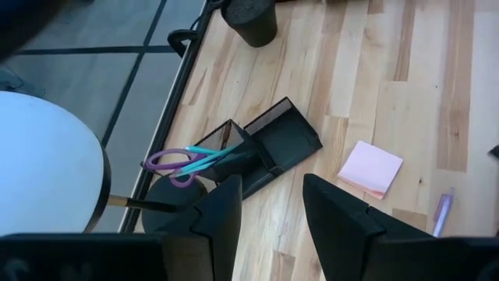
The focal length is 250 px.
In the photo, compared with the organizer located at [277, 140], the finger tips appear lower.
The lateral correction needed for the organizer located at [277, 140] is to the right.
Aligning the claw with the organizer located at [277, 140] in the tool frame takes 41 mm right and 110 mm down.
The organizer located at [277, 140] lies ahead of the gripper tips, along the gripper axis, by 376 mm.
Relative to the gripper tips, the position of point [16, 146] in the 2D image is higher.
